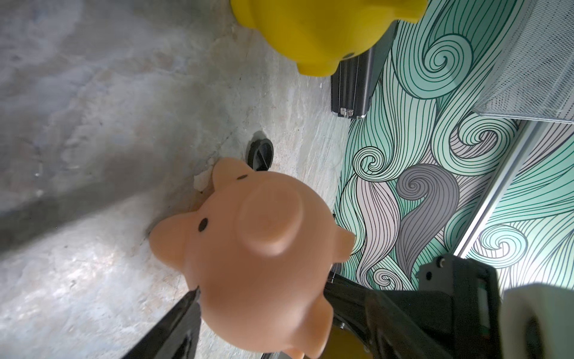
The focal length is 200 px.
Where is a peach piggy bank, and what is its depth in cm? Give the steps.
Position in the image: (262, 242)
Edge pixels: (204, 203), (331, 325)
Span in pixels = √((331 − 204)² + (325 − 203)²) = 176 px
Physical span ≈ 9.3 cm
Distance from the camera = focal length × physical span ÷ span in pixels = 200 × 9.3 ÷ 176 = 10.6 cm
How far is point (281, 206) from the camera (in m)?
0.108
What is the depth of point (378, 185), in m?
0.700
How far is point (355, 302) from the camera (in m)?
0.135
